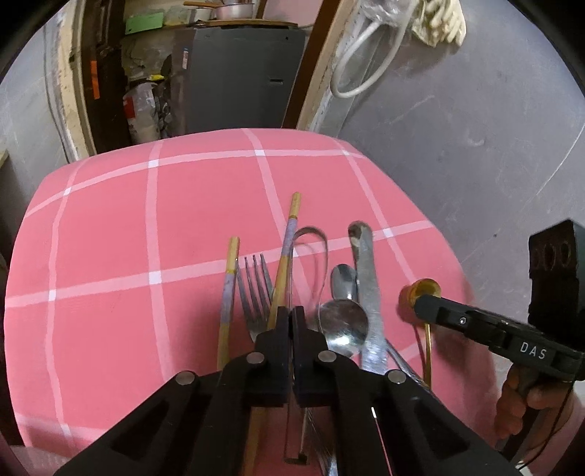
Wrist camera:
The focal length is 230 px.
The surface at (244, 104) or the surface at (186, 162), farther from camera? surface at (244, 104)
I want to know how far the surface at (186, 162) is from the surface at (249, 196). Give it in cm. 7.0
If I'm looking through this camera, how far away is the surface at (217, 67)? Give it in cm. 61.1
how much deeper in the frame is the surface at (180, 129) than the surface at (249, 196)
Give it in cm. 78.6
